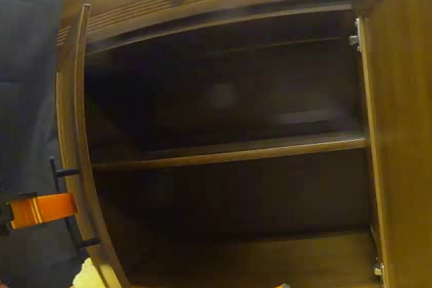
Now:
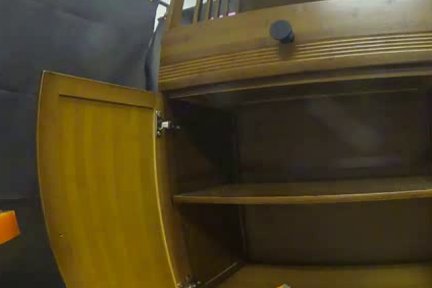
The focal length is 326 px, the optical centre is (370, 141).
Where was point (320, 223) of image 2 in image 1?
[242, 190]
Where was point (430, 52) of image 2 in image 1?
out of view
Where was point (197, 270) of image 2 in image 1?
[119, 248]
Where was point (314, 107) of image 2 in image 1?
[228, 64]
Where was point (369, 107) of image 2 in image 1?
[286, 61]
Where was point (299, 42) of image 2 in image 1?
out of view
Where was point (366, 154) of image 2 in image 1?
[284, 112]
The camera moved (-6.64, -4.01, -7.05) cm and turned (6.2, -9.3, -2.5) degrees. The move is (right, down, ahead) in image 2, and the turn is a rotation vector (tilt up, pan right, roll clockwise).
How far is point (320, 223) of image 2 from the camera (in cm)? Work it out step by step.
Match in image 1: (242, 190)
Lens distortion: too large to triangulate
Estimated depth ≈ 89.4 cm
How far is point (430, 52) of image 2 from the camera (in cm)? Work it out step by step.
Match in image 1: out of view, so can't triangulate
Estimated depth ≈ 52.3 cm
